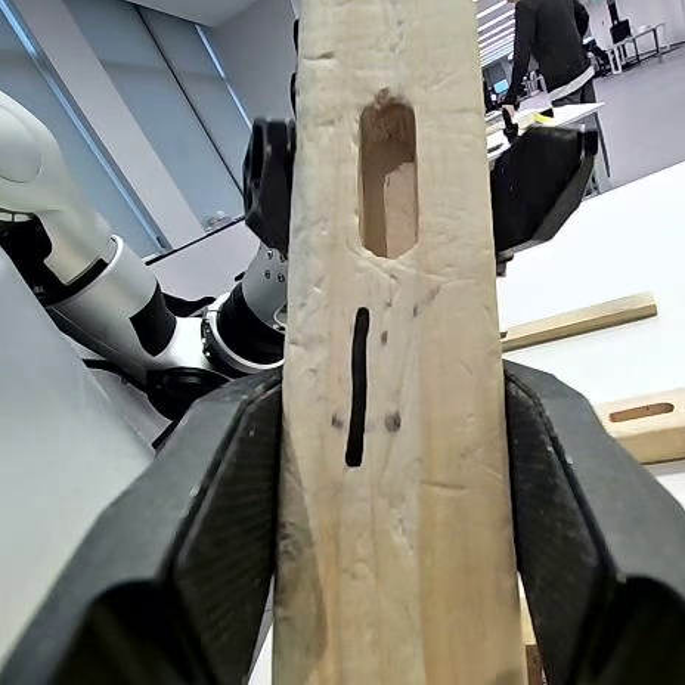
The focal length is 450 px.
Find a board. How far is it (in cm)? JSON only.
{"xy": [397, 580], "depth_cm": 7.5}
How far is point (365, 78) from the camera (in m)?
0.092
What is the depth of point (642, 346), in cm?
32.4
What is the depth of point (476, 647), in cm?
7.1
